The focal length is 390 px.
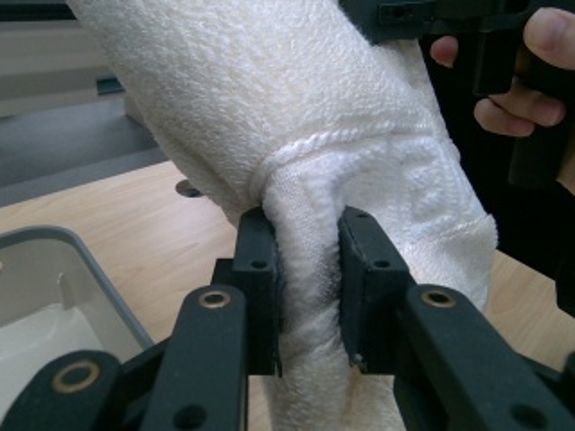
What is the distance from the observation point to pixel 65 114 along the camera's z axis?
1964mm

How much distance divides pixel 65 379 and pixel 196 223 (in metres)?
0.437

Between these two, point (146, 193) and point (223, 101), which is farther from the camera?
point (146, 193)

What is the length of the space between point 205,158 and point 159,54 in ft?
0.095

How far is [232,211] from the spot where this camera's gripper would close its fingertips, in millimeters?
24

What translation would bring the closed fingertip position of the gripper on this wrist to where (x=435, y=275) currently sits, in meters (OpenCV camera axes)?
(0.045, 0.012, 0.014)

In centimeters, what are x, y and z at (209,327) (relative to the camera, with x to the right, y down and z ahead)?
(-1.3, 1.8, 6.3)

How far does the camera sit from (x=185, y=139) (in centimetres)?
10.5

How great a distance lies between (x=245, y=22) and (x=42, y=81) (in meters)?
1.467

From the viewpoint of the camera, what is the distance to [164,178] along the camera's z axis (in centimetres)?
55.5

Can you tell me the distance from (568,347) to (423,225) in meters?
0.385

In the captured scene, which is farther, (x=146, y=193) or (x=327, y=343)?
(x=146, y=193)

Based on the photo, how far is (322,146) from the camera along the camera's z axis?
0.333ft

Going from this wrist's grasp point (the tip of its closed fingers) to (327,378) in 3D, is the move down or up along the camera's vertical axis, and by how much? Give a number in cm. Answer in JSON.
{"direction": "down", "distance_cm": 3.1}

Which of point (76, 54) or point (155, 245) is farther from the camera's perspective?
point (76, 54)

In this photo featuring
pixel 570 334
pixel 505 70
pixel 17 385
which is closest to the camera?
pixel 505 70

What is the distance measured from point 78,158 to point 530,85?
1777 millimetres

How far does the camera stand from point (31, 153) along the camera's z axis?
63.66 inches

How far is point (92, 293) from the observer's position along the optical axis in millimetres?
308

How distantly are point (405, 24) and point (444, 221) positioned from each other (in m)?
0.098

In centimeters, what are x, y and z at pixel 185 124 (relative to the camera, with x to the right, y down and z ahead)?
(-2.7, -2.4, 10.0)

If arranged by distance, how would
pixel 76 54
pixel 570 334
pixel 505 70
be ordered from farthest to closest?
pixel 76 54 > pixel 570 334 > pixel 505 70

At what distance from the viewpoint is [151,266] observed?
0.411m

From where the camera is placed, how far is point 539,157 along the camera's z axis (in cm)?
21.9

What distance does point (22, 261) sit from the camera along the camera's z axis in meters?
0.310

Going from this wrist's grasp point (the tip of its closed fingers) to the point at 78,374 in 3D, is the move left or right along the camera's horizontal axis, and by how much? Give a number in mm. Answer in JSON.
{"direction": "left", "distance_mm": 33}

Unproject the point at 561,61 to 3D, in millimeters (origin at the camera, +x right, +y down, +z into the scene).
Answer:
(114, -64, 169)
